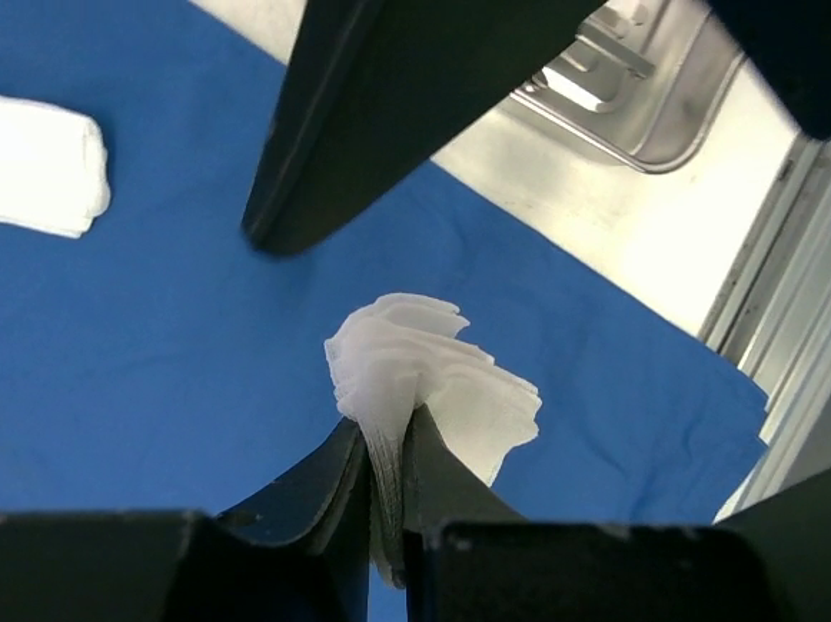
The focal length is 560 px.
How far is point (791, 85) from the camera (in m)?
0.078
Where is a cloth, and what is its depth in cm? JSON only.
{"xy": [32, 156], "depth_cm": 26.0}
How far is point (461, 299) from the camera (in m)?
0.336
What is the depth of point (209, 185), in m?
0.291
